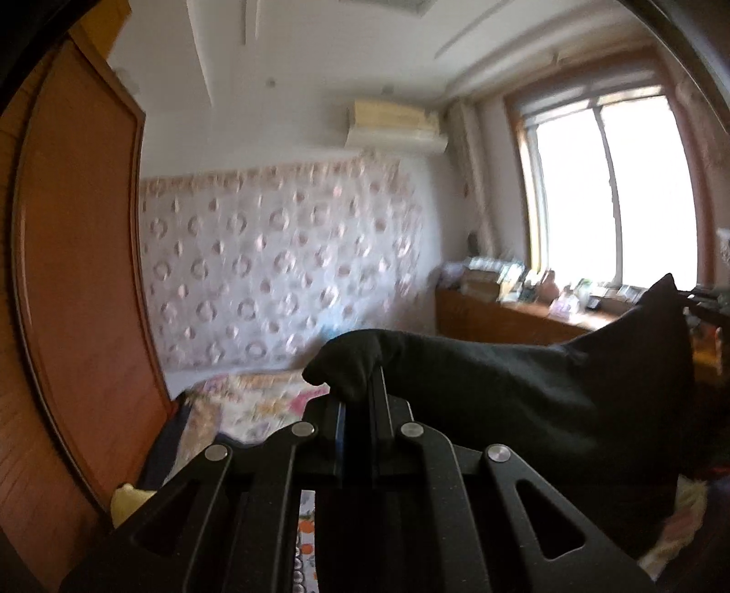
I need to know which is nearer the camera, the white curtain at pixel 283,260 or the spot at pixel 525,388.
That would be the spot at pixel 525,388.
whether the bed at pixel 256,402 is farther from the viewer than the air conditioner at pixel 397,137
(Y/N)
N
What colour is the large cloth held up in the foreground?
black
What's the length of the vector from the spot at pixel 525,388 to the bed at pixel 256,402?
I get 107cm.
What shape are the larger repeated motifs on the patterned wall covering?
rings
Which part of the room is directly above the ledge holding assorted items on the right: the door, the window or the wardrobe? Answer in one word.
window
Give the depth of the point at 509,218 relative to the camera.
It's about 178cm away.
